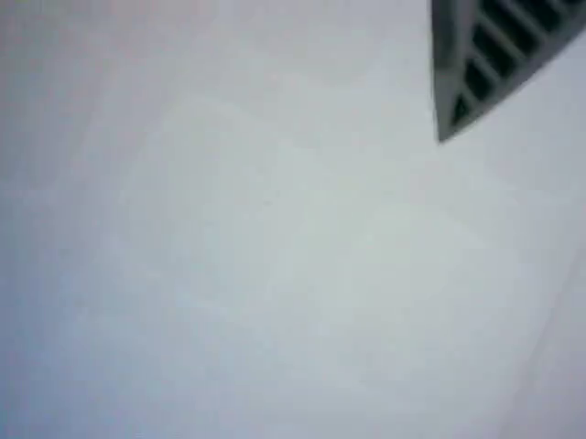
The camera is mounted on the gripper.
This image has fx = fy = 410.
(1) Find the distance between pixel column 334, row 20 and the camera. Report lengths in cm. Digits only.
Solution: 25.8
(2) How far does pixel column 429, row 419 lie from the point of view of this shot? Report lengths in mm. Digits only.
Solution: 266
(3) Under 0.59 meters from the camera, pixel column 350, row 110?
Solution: yes
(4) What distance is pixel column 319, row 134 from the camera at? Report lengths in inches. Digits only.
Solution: 10.3
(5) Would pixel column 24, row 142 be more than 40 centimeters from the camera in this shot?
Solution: no
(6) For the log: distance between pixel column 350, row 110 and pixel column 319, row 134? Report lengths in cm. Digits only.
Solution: 2.5
